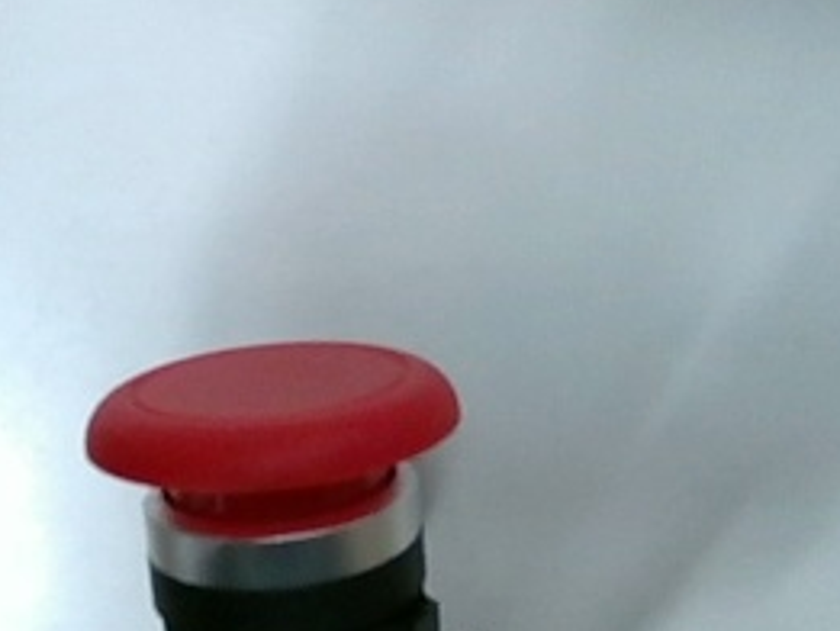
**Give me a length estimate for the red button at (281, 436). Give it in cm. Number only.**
4.0

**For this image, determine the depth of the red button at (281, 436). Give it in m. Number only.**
0.132

